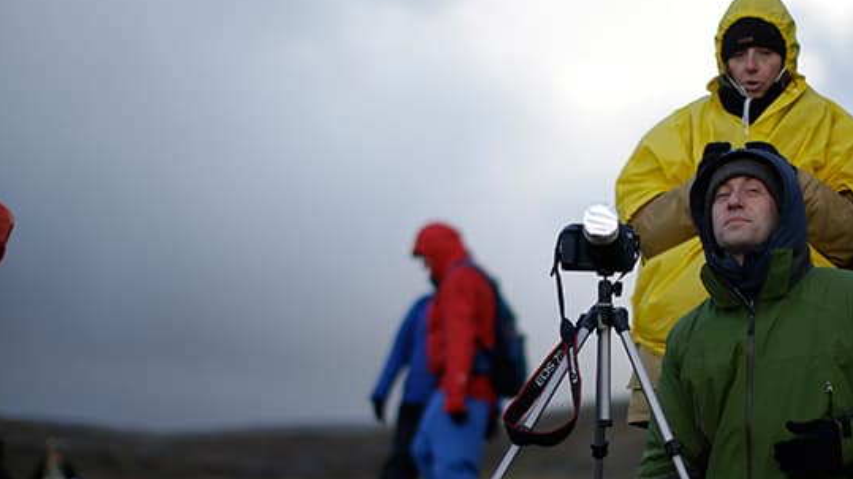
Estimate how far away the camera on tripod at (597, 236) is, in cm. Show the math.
Opposite edges: (554, 247), (640, 247)
Real size ≈ 31.0 cm
Size in pixels = 640 - 554 = 86 px
Focal length ≈ 1210 px
Distance = focal length × real size / size in pixels = 1210 × 31.0 / 86 = 436.2 cm
